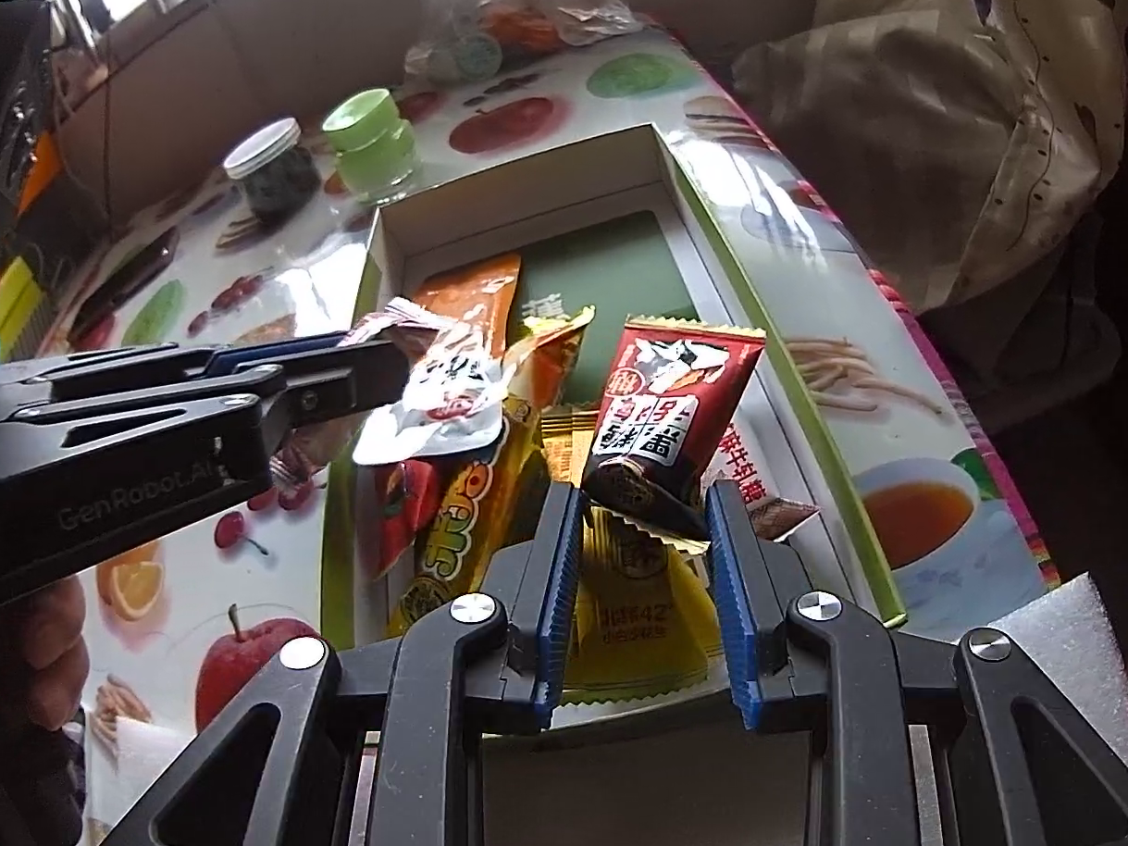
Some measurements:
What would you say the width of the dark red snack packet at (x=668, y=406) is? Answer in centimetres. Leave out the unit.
3.0
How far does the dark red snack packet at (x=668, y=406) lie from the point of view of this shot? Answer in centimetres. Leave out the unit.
13.0
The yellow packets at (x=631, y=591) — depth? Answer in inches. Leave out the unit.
4.4
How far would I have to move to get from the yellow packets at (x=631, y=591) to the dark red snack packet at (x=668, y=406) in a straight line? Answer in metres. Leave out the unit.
0.043
